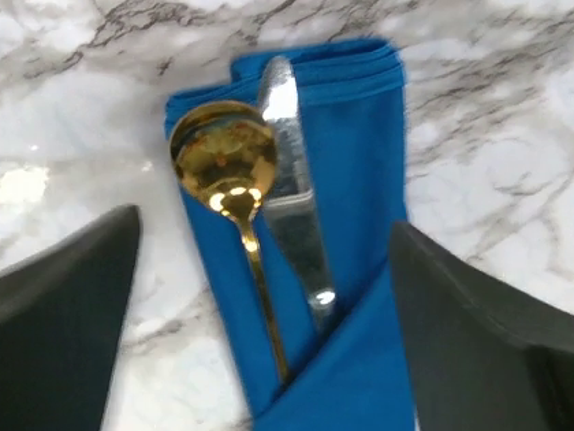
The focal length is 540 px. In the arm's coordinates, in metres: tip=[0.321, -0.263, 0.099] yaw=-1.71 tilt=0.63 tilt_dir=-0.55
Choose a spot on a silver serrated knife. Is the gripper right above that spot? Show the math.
Silver serrated knife: pixel (290, 203)
Spot straight below the gripper: (235, 183)
Offset right in the picture ≈ 0.026 m
Offset up in the picture ≈ -0.019 m
Picture right, in the arm's axes = (cos(yaw), sin(yaw)) = (cos(-1.71), sin(-1.71)) = (-0.139, -0.990)
Picture up, in the arm's axes = (-sin(yaw), cos(yaw)) = (0.990, -0.139)
Move = offset right · picture right + offset up · picture up = 0.026 · (-0.139, -0.990) + (-0.019) · (0.990, -0.139) = (-0.022, -0.023) m
New position = tip + move = (0.321, -0.263) + (-0.022, -0.023) = (0.299, -0.286) m
Distance to move = √((-0.022)² + (-0.023)²) = 0.032 m
Lined up (within 0.02 m)? 0.032 ≥ 0.02, so no
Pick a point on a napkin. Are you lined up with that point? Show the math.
Napkin: pixel (335, 428)
Spot straight below the gripper: (235, 183)
Offset right in the picture ≈ 0.049 m
Offset up in the picture ≈ -0.141 m
Picture right, in the arm's axes = (cos(yaw), sin(yaw)) = (cos(-1.71), sin(-1.71)) = (-0.139, -0.990)
Picture up, in the arm's axes = (-sin(yaw), cos(yaw)) = (0.990, -0.139)
Move = offset right · picture right + offset up · picture up = 0.049 · (-0.139, -0.990) + (-0.141) · (0.990, -0.139) = (-0.146, -0.029) m
New position = tip + move = (0.321, -0.263) + (-0.146, -0.029) = (0.175, -0.292) m
Distance to move = √((-0.146)² + (-0.029)²) = 0.149 m
Lined up (within 0.02 m)? 0.149 ≥ 0.02, so no
